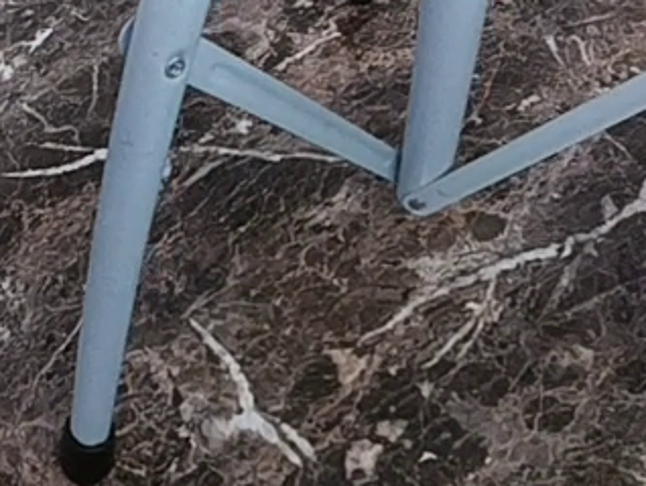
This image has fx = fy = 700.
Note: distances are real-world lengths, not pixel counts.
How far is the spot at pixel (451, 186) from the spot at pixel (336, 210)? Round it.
Approximately 6 centimetres
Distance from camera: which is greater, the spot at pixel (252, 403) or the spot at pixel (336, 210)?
The spot at pixel (336, 210)
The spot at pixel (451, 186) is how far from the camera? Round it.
Approximately 24 centimetres
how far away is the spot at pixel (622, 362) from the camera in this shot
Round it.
Approximately 25 centimetres
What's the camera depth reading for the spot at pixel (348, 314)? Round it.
Approximately 26 centimetres
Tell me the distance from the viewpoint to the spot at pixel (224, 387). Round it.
Approximately 25 centimetres
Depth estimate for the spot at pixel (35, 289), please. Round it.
Approximately 27 centimetres
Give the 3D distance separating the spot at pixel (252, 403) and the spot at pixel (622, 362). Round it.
Approximately 14 centimetres
